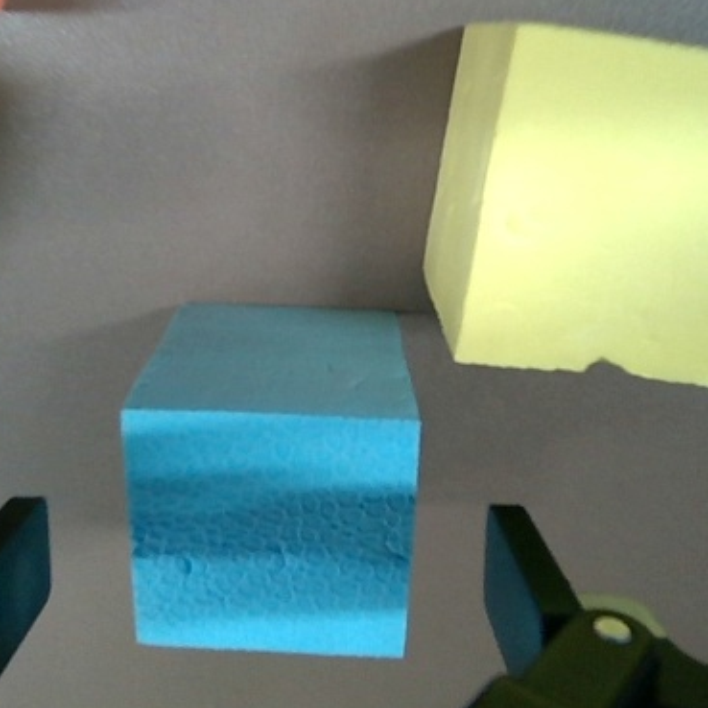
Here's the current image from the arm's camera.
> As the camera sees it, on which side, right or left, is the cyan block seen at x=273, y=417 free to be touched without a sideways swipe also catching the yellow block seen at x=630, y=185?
Left
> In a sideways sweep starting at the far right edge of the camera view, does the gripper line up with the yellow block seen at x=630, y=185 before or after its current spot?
Before
